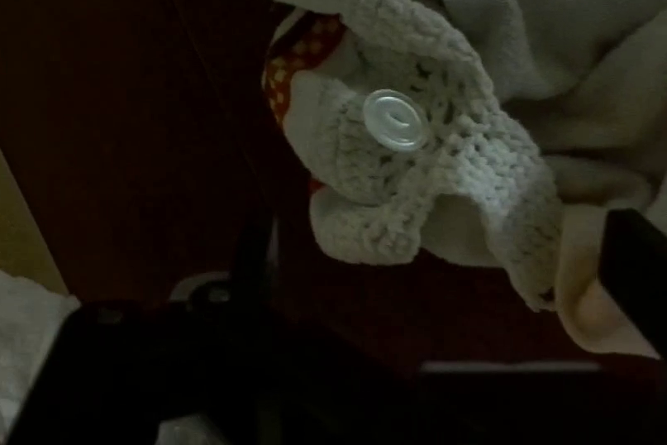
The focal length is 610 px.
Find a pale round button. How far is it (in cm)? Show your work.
Location: (396, 121)
Endpoints: (376, 139), (414, 101)
Apparent size = √((414 - 376)² + (139 - 101)²) = 54 px
True size ≈ 2.4 cm
Distance from the camera = focal length × true size / apparent size = 610 × 2.4 / 54 = 27.1 cm
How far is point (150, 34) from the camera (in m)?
0.36
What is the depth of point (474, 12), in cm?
26.8
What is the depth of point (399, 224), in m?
0.28
